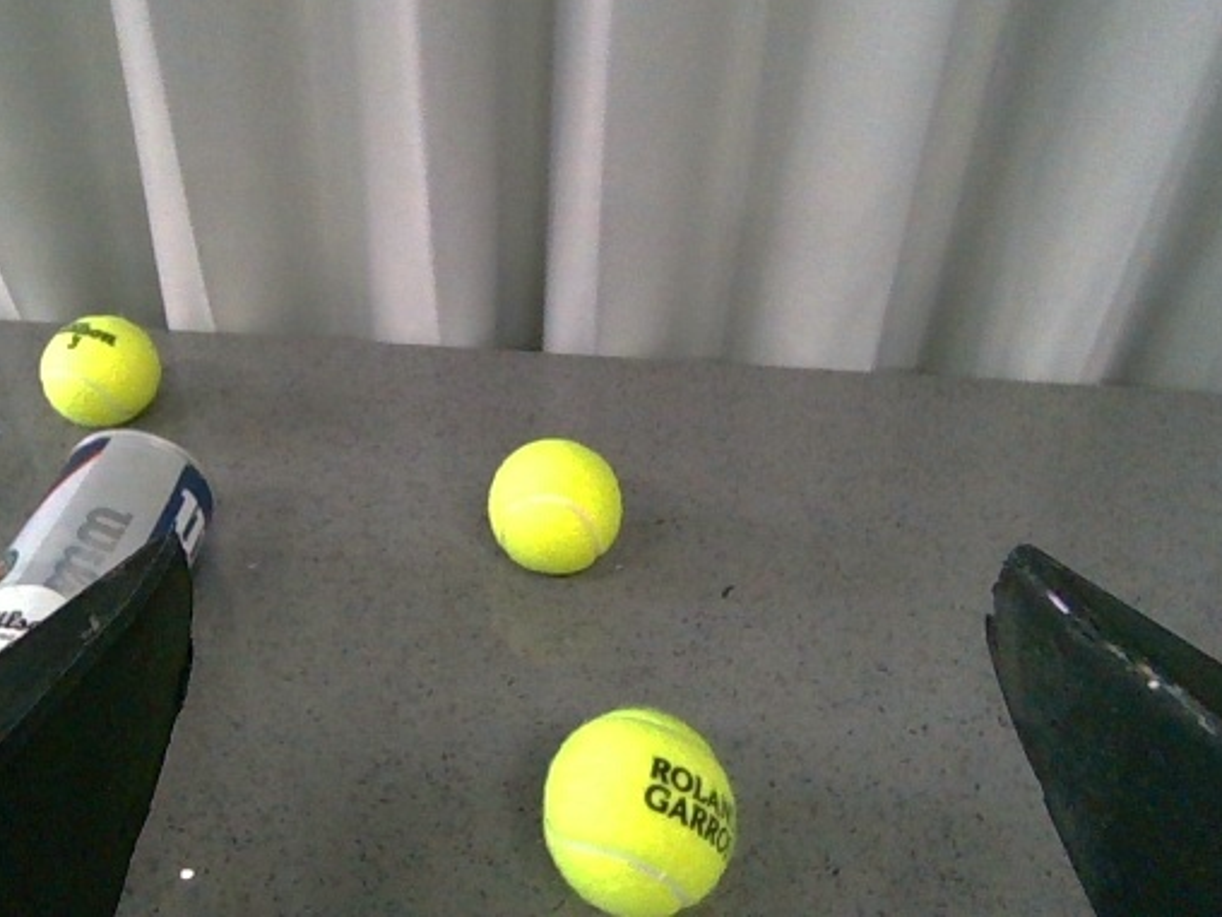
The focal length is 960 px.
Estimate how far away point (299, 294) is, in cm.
72.8
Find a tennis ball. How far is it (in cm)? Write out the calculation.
Position in the image: (636, 790)
Opposite edges: (544, 812), (734, 812)
Size in pixels = 734 - 544 = 190 px
Actual size: about 6.4 cm
Depth = focal length * actual size / size in pixels = 960 * 6.4 / 190 = 32.3 cm
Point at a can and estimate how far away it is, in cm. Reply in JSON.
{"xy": [128, 489], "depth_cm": 44.2}
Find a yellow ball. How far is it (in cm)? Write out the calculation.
Position in the image: (102, 369)
Opposite edges: (39, 370), (159, 370)
Size in pixels = 159 - 39 = 120 px
Actual size: about 6.9 cm
Depth = focal length * actual size / size in pixels = 960 * 6.9 / 120 = 55.2 cm
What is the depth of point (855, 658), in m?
0.447
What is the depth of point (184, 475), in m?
0.468
